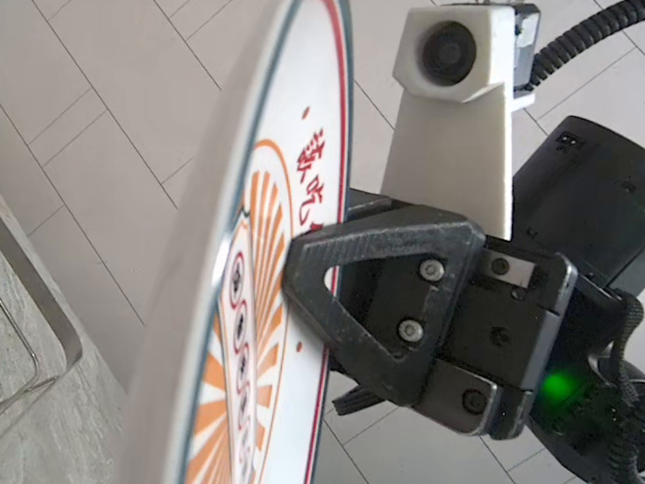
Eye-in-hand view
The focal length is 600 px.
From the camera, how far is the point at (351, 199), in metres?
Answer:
0.240
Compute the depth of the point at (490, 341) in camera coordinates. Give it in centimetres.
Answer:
25.1
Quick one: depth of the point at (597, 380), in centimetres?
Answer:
34.2
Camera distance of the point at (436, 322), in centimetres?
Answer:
24.0
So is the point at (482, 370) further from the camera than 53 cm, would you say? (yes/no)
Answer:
No.
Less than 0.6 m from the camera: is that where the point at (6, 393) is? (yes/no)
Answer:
Yes.
